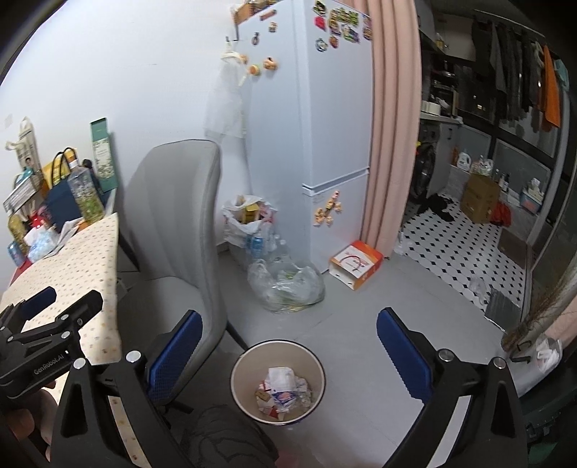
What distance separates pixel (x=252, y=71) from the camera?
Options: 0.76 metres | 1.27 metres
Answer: 0.76 metres
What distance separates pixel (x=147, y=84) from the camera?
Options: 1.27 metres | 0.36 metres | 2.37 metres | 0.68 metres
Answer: 0.68 metres
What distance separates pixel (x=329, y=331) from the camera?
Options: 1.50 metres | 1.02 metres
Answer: 1.02 metres
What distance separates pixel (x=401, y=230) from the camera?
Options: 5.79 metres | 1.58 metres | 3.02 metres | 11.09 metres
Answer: 1.58 metres
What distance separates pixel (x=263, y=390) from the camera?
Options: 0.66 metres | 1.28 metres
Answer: 0.66 metres
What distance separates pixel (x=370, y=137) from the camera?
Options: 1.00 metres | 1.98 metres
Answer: 1.00 metres
